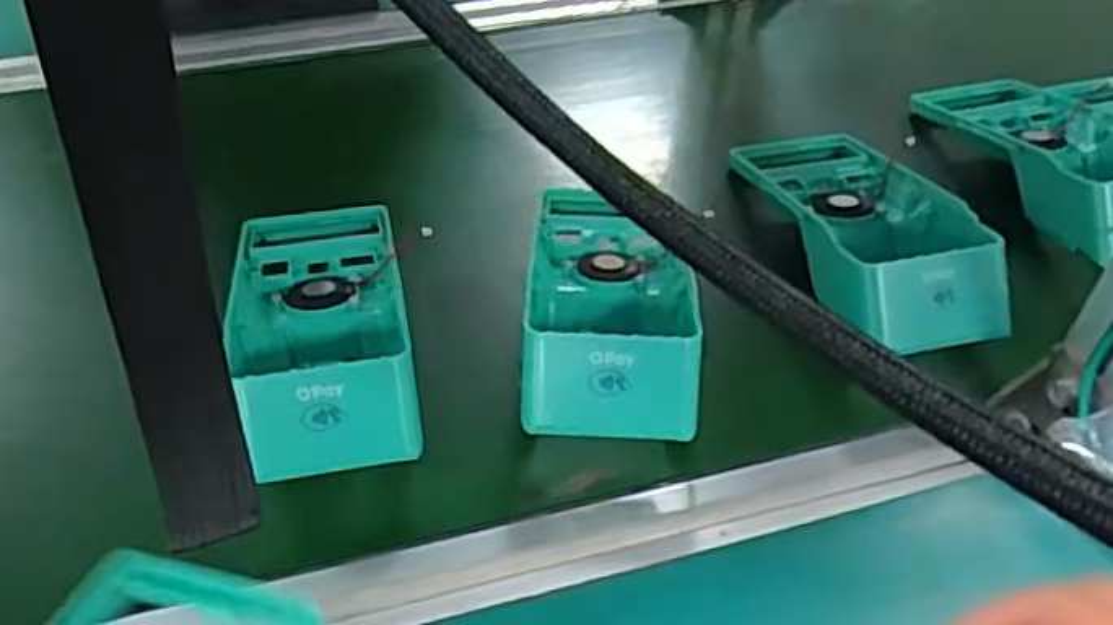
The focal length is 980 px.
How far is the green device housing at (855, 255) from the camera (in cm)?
53.9
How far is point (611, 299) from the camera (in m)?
0.475
